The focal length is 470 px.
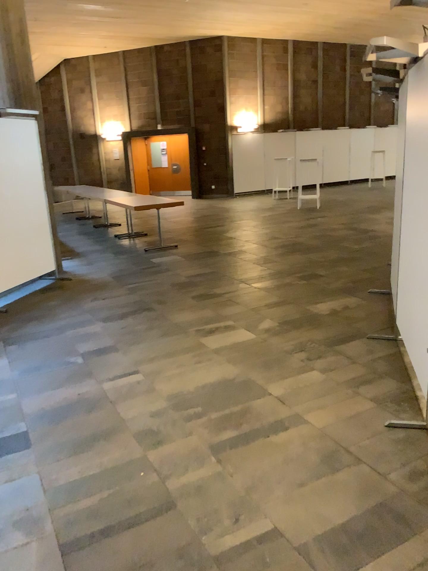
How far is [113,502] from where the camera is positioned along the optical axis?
6.97 ft

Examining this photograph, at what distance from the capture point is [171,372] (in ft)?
11.0

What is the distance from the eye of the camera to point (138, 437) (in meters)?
2.60

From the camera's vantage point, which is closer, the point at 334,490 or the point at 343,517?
the point at 343,517

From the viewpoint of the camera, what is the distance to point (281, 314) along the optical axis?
4340 mm

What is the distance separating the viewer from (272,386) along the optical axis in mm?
3074

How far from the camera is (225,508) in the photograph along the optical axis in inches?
81.0

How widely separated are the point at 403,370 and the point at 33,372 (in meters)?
2.59

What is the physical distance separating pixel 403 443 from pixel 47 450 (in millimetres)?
1859

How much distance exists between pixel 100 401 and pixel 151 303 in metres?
1.93

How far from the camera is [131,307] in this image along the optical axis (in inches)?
187

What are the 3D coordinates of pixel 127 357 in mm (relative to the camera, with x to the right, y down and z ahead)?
(-660, 595, 3631)

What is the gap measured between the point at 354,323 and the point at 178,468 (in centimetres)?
223

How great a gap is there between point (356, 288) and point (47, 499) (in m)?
3.65

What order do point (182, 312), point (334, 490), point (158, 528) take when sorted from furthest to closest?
point (182, 312), point (334, 490), point (158, 528)

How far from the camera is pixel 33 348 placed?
388cm

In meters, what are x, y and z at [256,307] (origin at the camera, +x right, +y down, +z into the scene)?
(0.42, 0.27, 4.55)

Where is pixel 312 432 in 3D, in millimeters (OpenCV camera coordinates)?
(534, 827, 2551)

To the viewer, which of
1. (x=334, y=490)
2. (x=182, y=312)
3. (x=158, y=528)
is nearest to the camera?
(x=158, y=528)

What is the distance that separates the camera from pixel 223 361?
3.48 m

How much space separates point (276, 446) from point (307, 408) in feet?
1.36

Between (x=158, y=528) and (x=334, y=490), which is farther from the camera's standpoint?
(x=334, y=490)
